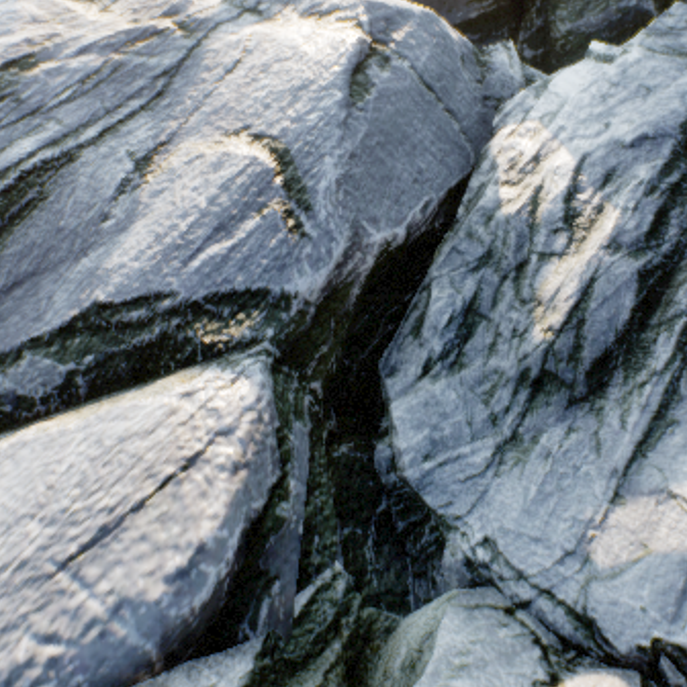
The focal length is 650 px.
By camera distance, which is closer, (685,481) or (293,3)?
(685,481)

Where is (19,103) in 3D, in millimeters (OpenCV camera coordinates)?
(-4211, -3204, 8790)

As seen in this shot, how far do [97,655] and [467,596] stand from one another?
2496mm

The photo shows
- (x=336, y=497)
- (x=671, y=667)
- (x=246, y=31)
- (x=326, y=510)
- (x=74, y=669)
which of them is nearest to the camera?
(x=74, y=669)

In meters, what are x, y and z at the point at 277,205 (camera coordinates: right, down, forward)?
(-0.61, -1.34, 6.24)

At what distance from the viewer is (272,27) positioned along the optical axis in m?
8.45

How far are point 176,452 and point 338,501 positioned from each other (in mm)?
2084

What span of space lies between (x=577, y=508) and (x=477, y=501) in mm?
916

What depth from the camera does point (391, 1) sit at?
8.13 m

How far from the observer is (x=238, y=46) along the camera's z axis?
8.32m

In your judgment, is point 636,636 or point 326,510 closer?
point 636,636

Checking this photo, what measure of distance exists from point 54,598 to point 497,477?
3243 mm

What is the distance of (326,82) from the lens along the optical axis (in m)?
7.03

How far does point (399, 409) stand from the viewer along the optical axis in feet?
21.4

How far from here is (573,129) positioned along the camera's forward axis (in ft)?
21.5

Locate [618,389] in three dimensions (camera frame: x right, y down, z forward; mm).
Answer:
(2243, 361, 5197)

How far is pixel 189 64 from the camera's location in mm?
8517

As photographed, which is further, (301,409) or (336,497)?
(336,497)

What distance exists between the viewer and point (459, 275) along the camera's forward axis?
6.68 metres

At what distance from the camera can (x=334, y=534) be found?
18.6 feet

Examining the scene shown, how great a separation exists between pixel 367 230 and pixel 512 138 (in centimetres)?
250

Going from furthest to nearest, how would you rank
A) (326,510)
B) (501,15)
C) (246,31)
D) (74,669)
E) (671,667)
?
(501,15) → (246,31) → (326,510) → (671,667) → (74,669)

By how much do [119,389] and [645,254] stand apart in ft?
15.9
